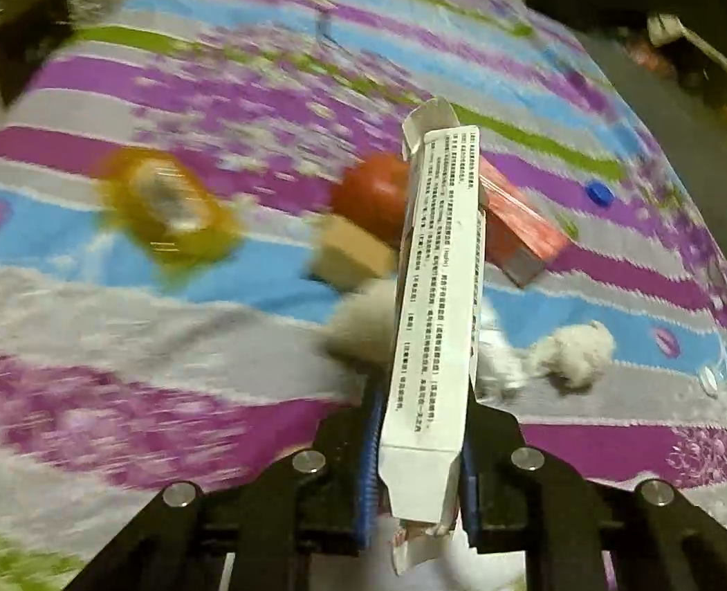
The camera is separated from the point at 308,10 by 500 millimeters.
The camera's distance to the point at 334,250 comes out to 251 millimeters.
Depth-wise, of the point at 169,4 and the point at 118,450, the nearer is the point at 118,450.
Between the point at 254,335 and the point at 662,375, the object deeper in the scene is the point at 662,375.
